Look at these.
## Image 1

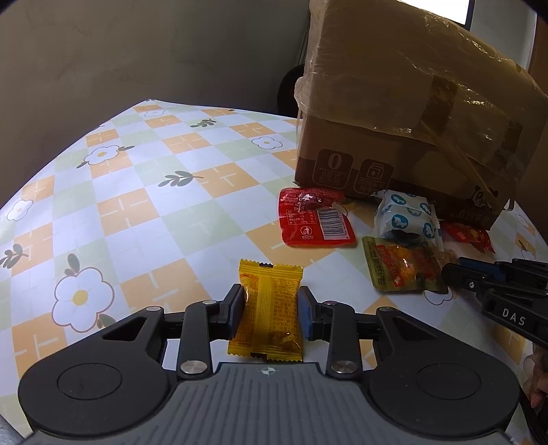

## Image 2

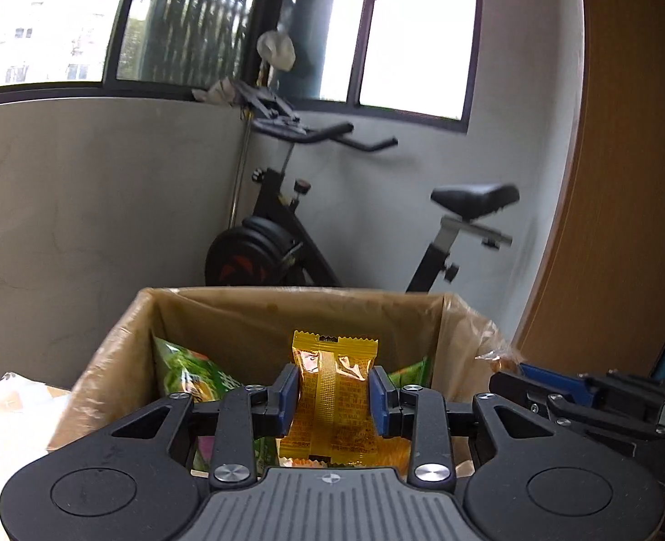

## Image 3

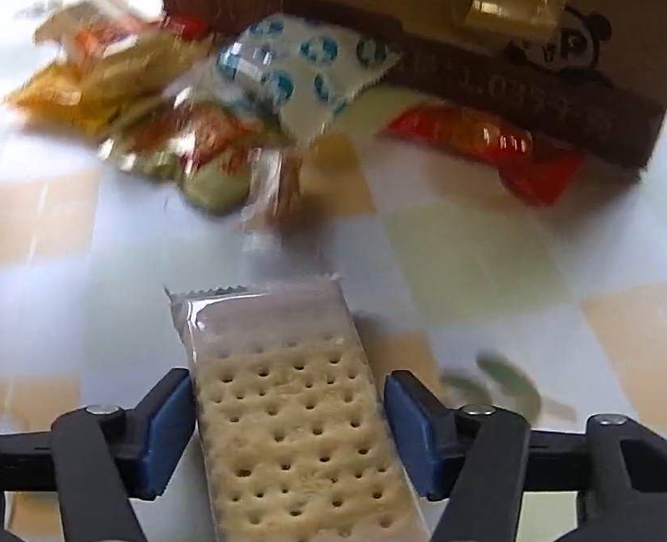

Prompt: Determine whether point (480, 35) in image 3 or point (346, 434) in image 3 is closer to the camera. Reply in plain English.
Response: That's point (346, 434) in image 3.

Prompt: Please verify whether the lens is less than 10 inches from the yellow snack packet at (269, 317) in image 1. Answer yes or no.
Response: Yes.

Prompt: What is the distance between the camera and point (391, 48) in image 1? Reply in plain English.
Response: Somewhere near 6.2 inches.

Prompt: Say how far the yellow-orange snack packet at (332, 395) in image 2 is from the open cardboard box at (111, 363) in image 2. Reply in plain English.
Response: Estimated: 5.6 inches.

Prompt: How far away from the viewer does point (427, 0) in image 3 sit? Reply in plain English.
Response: Maybe 9.6 inches.

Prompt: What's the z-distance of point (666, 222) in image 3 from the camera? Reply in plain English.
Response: Estimated at 8.8 inches.

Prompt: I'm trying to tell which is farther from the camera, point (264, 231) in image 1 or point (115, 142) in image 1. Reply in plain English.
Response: Point (115, 142) in image 1 is the more distant one.

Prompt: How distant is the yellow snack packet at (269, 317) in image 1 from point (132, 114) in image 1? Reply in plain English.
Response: roughly 19.2 inches

